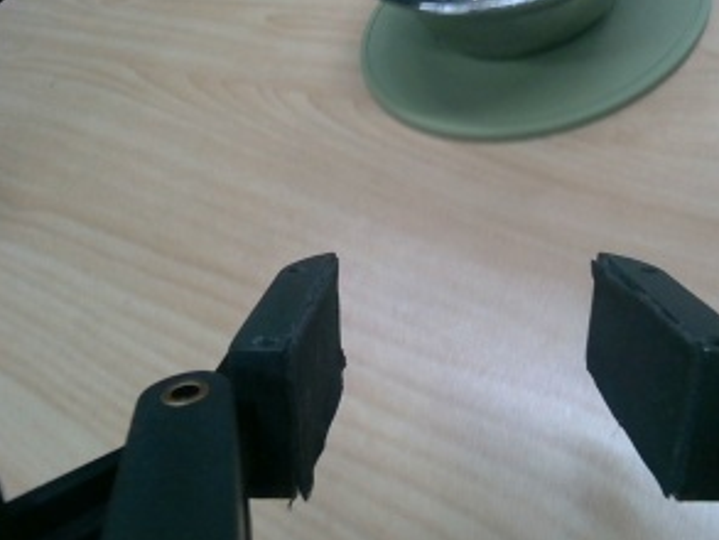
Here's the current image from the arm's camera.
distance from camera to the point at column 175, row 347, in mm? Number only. 219
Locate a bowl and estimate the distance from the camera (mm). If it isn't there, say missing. column 489, row 1, 187 mm
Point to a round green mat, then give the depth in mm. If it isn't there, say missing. column 538, row 74, 216 mm
